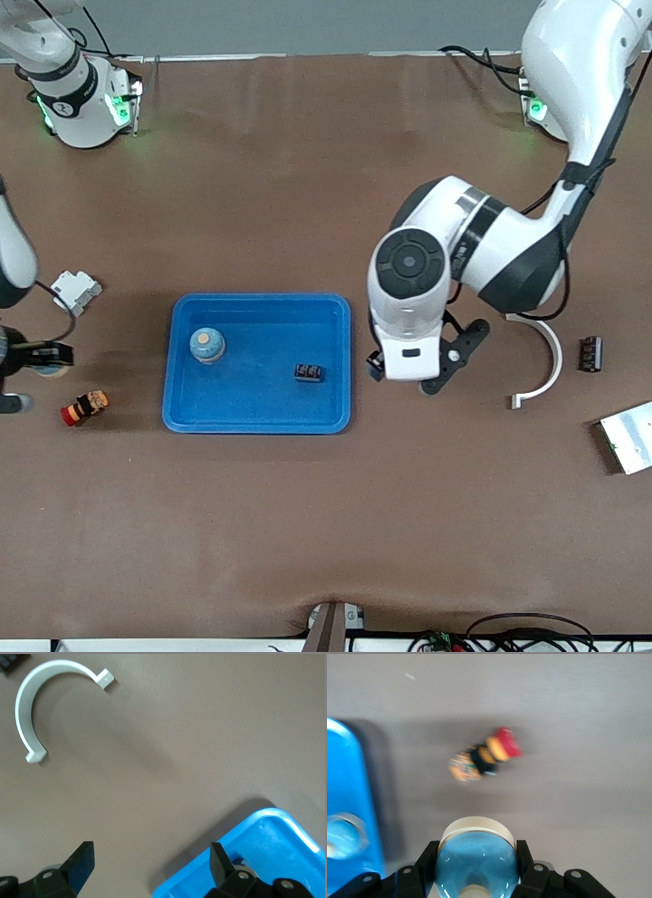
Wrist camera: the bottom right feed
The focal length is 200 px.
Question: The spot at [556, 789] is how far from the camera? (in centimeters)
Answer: 25.1 cm.

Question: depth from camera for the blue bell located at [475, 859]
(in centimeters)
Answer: 11.7 cm.

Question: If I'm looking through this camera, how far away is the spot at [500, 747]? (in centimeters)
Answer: 21.2 cm.

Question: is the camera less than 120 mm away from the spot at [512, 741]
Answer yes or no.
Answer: No.

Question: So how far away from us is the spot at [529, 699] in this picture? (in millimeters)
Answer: 222 mm.

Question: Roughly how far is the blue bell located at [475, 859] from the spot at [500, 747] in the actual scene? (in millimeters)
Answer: 127 mm.

